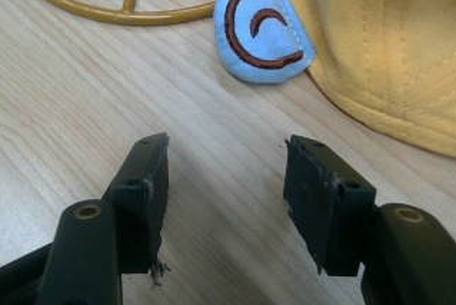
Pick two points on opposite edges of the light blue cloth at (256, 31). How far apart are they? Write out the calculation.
Real size ~ 3.5 cm
Edge pixels: (219, 50), (294, 12)
Size in the image = sqrt((294 - 219)**2 + (50 - 12)**2) = 84 px
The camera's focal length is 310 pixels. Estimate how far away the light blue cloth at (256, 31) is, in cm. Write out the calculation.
Depth = focal length * real size / size in the image = 310 * 3.5 / 84 = 12.9 cm
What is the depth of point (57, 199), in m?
0.110
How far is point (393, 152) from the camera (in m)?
0.118
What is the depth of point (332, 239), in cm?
7.2
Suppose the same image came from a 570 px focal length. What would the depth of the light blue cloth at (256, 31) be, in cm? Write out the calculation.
Depth = focal length * real size / size in the image = 570 * 3.5 / 84 = 23.8 cm
